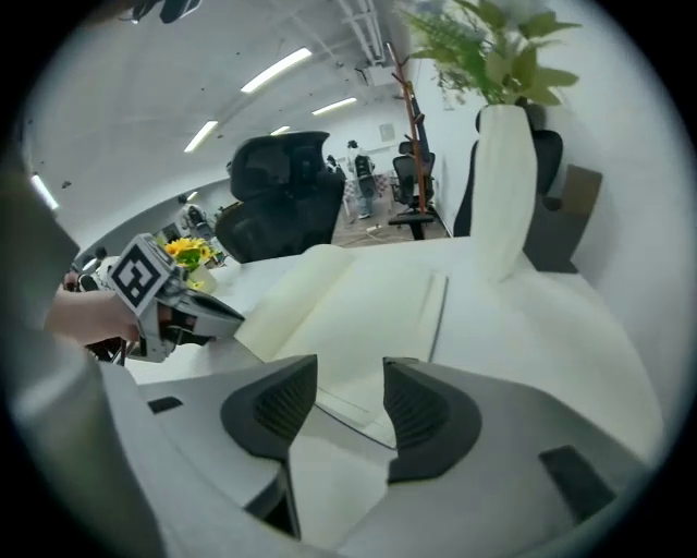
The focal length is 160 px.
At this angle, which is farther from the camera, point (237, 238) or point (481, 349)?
point (237, 238)

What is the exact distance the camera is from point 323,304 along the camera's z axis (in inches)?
9.05

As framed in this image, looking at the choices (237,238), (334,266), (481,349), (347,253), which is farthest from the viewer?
(237,238)

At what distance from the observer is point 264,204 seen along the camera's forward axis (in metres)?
0.401

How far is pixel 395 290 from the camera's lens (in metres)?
0.220

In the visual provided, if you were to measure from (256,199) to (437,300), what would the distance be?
1.539 feet

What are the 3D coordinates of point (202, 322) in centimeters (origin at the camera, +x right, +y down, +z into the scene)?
(-18.4, 6.0, 15.5)

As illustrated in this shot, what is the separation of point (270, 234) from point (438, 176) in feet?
7.584

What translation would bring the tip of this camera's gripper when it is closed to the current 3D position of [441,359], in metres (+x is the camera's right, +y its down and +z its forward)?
(0.090, 0.027, 0.024)

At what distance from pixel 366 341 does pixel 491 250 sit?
0.184 metres

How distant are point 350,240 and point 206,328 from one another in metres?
2.358

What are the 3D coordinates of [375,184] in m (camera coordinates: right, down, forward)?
(0.453, -1.736, 2.981)

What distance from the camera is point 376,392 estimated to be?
0.405 feet

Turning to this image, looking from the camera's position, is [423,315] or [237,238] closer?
[423,315]

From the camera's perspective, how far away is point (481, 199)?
0.149 meters

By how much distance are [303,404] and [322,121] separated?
558.0 cm

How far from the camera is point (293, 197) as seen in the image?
435 mm

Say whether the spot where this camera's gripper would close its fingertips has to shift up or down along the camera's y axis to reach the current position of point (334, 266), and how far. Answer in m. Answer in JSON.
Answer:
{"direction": "up", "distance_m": 0.065}

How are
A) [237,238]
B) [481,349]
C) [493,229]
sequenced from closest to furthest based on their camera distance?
[481,349]
[493,229]
[237,238]

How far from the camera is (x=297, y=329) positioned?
20.4 centimetres

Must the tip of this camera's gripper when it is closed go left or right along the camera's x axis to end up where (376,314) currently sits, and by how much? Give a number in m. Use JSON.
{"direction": "right", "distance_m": 0.037}

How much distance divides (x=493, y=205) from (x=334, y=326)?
230mm

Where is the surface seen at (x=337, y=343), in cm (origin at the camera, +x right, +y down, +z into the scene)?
(-1.7, 7.9, 17.4)

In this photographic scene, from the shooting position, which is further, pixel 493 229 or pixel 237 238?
pixel 237 238

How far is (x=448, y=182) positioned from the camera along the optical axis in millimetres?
1500

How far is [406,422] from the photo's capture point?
0.242 ft

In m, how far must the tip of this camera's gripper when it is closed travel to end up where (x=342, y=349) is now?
0.067
